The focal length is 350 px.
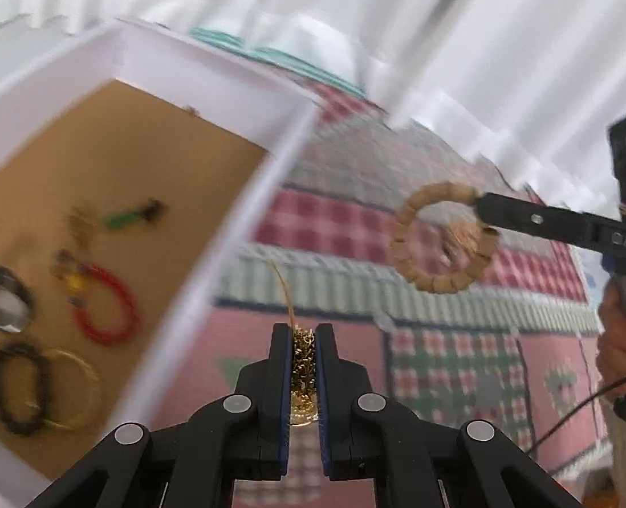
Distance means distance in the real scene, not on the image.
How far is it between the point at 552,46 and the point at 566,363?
580mm

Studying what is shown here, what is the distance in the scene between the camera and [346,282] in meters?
0.393

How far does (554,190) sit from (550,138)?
180 millimetres

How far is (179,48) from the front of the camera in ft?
1.199

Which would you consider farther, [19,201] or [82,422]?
[19,201]

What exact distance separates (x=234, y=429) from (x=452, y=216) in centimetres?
54.7

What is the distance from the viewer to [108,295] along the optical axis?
0.903 ft

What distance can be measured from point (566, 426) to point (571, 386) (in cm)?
7.9

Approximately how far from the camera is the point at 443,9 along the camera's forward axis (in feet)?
1.551

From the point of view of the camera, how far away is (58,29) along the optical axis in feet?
1.447

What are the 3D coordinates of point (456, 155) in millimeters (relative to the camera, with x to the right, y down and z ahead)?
(302, -203, 671)

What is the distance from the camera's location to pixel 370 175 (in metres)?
0.514

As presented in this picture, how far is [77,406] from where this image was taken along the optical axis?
21.7cm

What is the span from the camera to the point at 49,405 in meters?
0.205

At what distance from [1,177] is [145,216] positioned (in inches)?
7.47

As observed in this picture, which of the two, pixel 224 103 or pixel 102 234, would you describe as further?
pixel 224 103

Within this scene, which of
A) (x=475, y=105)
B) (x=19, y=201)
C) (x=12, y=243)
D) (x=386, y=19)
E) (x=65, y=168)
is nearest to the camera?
(x=12, y=243)

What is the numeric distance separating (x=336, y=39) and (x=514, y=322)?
59.1 centimetres

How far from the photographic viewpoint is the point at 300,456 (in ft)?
0.891

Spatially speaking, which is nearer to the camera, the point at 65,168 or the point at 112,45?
the point at 65,168

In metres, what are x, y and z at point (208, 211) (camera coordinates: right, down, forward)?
(-0.112, -0.046, 0.366)

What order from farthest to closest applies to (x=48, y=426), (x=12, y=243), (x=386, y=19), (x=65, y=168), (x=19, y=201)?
(x=386, y=19), (x=65, y=168), (x=19, y=201), (x=12, y=243), (x=48, y=426)

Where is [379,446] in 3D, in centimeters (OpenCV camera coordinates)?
(1.5, 4.3, 7.0)
